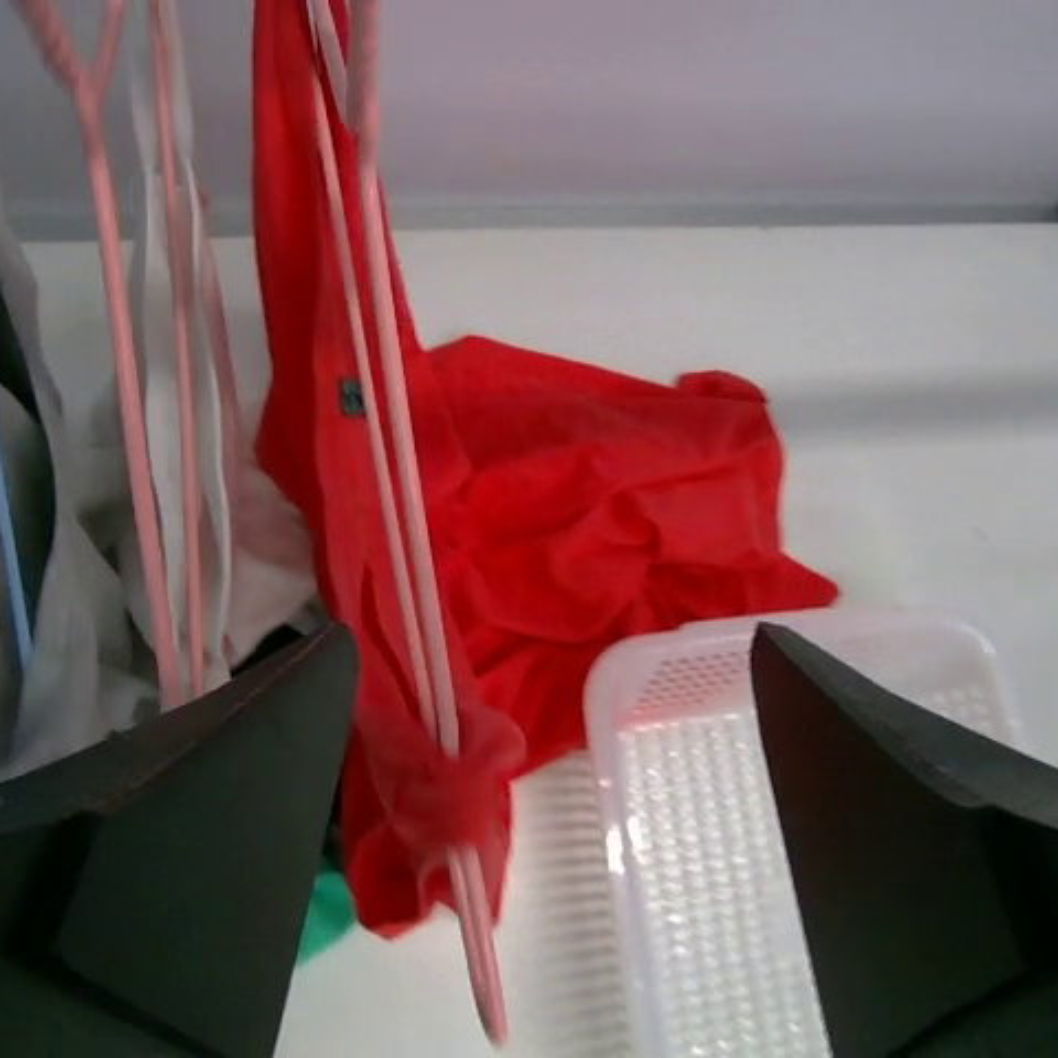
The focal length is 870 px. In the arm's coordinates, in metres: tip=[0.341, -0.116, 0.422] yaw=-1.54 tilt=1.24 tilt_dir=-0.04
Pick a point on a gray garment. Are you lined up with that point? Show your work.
Gray garment: at (9, 721)
Going straight down, the gripper lands at: (433, 792)
Gap right in the picture ≈ -0.124 m
Gap up in the picture ≈ -0.003 m
Picture right, in the arm's axes = (cos(yaw), sin(yaw)) = (cos(-1.54), sin(-1.54)) = (0.031, -1.000)
Picture up, in the arm's axes = (-sin(yaw), cos(yaw)) = (1.000, 0.031)
Move = gap right × picture right + gap up × picture up = -0.124 × (0.031, -1.000) + (-0.003) × (1.000, 0.031) = (-0.007, 0.124) m
New position = tip + move = (0.341, -0.116) + (-0.007, 0.124) = (0.334, 0.008) m
Distance to move = √((-0.007)² + 0.124²) = 0.124 m
Lined up (within 0.02 m)? 0.124 ≥ 0.02, so no
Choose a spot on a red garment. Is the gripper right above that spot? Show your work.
Red garment: at (602, 501)
Going straight down, the gripper lands at: (433, 792)
Gap right in the picture ≈ 0.099 m
Gap up in the picture ≈ 0.183 m
Picture right, in the arm's axes = (cos(yaw), sin(yaw)) = (cos(-1.54), sin(-1.54)) = (0.031, -1.000)
Picture up, in the arm's axes = (-sin(yaw), cos(yaw)) = (1.000, 0.031)
Move = gap right × picture right + gap up × picture up = 0.099 × (0.031, -1.000) + 0.183 × (1.000, 0.031) = (0.186, -0.093) m
New position = tip + move = (0.341, -0.116) + (0.186, -0.093) = (0.527, -0.209) m
Distance to move = √(0.186² + (-0.093)²) = 0.208 m
Lined up (within 0.02 m)? 0.208 ≥ 0.02, so no
